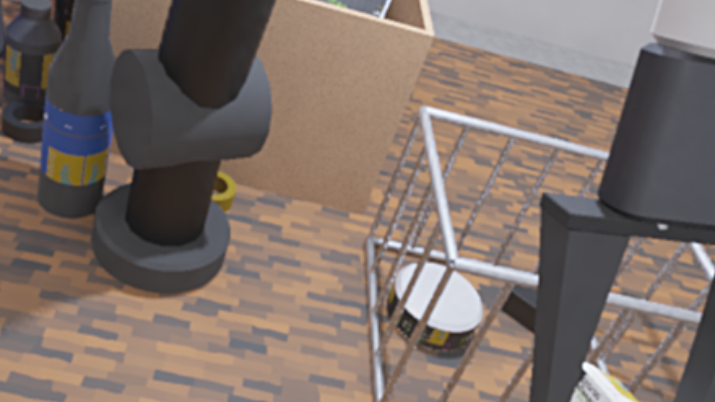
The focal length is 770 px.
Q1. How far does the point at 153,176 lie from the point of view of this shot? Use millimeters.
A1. Approximately 620 mm

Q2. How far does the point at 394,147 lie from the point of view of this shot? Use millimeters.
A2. Approximately 976 mm

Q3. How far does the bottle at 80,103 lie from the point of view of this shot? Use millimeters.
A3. Approximately 626 mm

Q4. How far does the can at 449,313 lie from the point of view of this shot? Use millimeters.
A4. Approximately 710 mm

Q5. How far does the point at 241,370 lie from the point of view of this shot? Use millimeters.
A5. Approximately 630 mm

